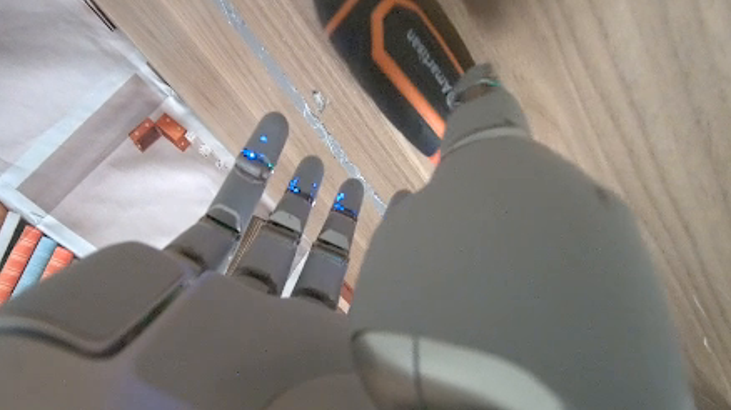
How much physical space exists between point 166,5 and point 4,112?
23.2cm

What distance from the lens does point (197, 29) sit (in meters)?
0.296

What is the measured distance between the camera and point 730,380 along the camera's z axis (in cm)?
23.8

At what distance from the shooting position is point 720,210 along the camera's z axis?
0.166m

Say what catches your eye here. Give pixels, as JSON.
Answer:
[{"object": "screwdriver", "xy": [396, 49]}]

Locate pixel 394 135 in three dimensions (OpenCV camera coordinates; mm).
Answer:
(17, -42, 248)

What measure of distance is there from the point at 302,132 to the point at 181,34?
142 millimetres

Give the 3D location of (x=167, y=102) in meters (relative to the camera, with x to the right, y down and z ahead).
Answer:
(-0.256, -0.122, 0.445)

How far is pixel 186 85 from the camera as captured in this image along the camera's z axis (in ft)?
1.311

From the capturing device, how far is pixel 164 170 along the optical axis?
0.442 metres

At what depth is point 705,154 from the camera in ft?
0.504

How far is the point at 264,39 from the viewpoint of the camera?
255 mm

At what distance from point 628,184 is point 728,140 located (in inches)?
1.46

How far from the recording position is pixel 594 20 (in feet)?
0.462

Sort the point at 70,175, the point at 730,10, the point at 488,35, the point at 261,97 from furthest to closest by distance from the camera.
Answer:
the point at 70,175 > the point at 261,97 > the point at 488,35 > the point at 730,10

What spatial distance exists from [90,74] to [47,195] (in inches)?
5.53

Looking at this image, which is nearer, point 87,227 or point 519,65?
point 519,65

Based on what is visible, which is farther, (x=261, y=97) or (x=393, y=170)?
(x=261, y=97)
